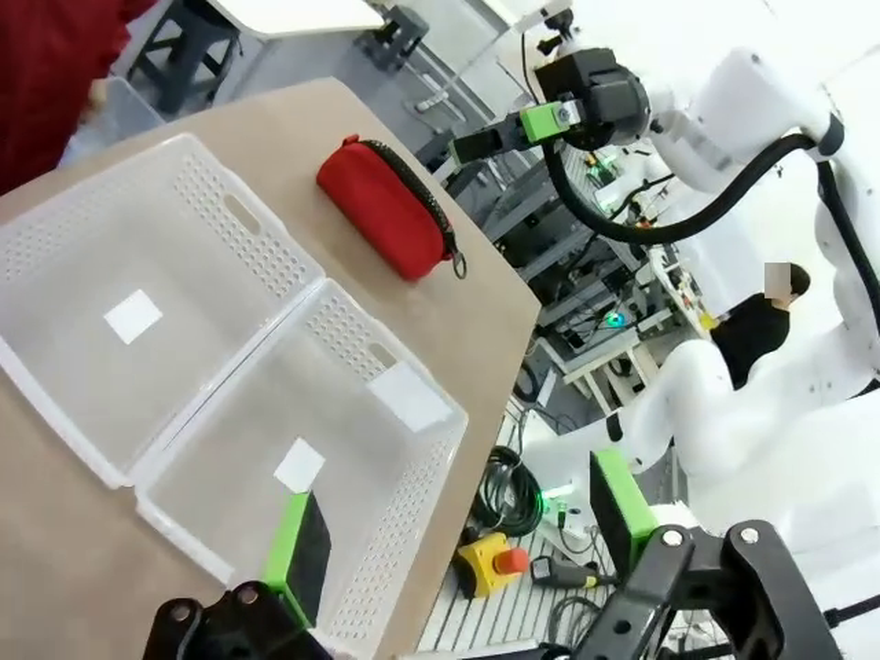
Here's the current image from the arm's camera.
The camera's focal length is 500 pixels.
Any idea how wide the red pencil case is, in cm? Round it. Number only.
11
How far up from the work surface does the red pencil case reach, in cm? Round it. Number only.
10
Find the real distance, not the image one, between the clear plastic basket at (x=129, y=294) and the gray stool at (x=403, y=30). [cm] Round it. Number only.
296
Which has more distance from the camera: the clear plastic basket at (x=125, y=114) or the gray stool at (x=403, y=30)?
gray stool
